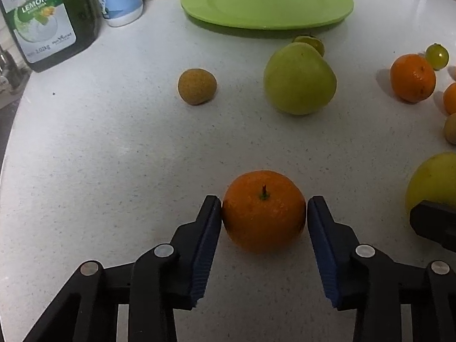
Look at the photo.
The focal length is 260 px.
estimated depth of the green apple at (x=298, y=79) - 16 cm.
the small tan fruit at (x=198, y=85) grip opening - 3 cm.
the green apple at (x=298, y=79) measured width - 4 cm.
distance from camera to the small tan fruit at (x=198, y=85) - 18 cm.
